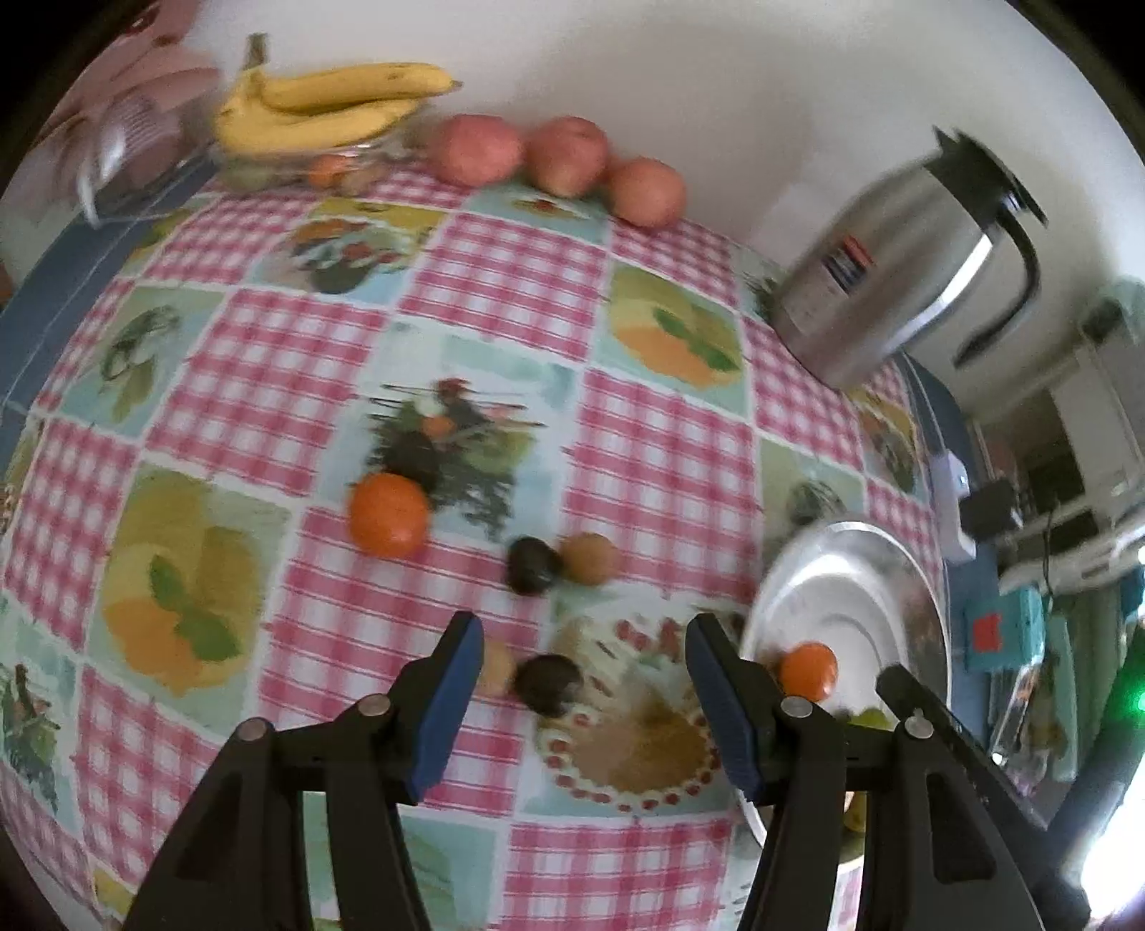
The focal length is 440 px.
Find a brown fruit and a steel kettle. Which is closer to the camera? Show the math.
Brown fruit: at (590, 557), depth ≈ 19.2 cm
Steel kettle: at (908, 247), depth ≈ 21.6 cm
Depths: 19.2 < 21.6
Answer: brown fruit
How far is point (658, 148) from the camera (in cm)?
30.7
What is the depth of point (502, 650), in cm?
17.1
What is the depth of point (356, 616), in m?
0.171
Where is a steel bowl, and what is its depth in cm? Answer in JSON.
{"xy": [844, 586], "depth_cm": 26.0}
